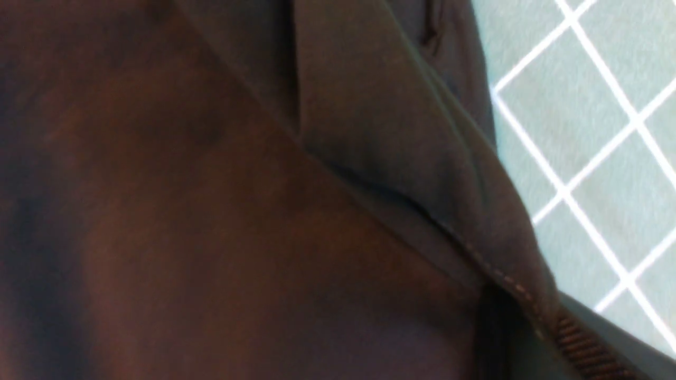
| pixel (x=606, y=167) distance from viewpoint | 18 cm |
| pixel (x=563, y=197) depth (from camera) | 18 cm |
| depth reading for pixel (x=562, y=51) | 17 cm |
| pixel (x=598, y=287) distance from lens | 19 cm |
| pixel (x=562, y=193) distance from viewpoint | 18 cm |
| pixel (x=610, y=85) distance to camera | 18 cm |
